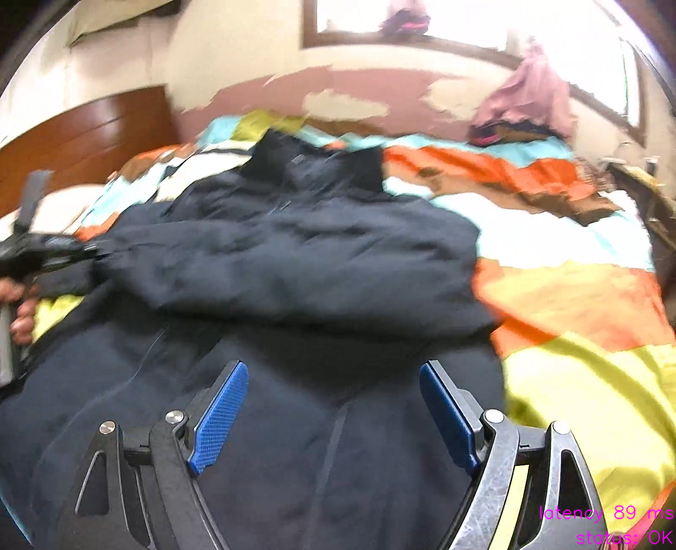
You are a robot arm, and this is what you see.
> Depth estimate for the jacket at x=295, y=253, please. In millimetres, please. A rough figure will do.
229
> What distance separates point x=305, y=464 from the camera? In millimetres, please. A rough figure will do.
120
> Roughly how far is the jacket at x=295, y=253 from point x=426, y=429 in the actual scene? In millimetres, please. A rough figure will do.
176
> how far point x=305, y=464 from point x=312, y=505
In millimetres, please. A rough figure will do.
25
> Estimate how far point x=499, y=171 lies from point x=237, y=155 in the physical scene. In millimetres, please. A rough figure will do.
675
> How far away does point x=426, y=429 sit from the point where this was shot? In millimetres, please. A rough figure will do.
128
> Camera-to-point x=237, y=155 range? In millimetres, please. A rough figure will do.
511
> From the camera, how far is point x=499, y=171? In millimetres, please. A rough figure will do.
543
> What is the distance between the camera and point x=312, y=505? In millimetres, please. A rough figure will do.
100
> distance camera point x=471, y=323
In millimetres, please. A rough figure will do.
176
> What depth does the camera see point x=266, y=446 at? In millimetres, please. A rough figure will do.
126
